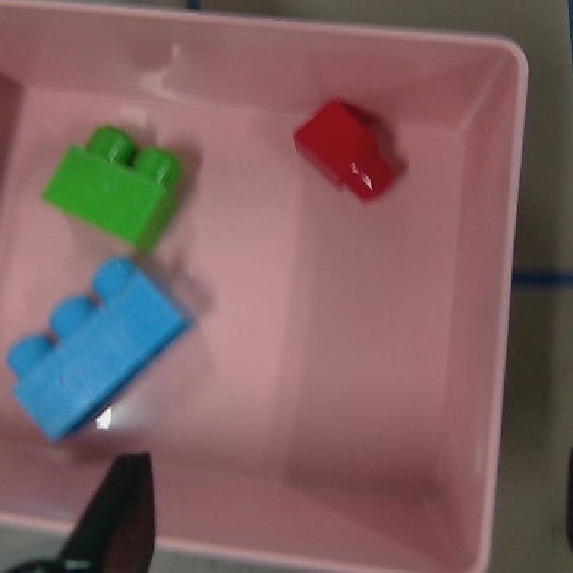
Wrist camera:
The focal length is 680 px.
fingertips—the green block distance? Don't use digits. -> two hundred seventy-four millimetres
